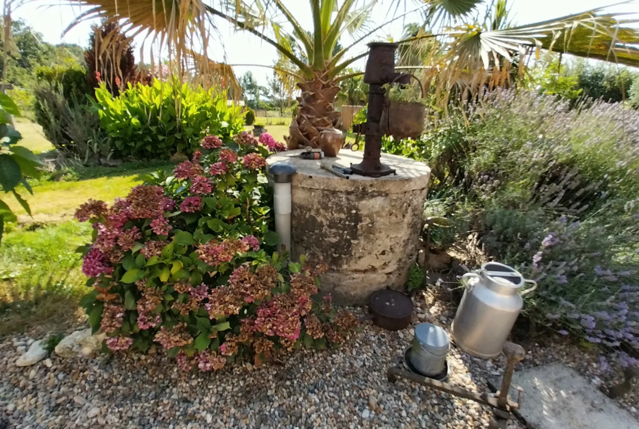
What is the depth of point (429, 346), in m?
1.802
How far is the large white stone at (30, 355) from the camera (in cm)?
177.5
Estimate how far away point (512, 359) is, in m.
1.555
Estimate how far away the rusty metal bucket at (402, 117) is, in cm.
211.7
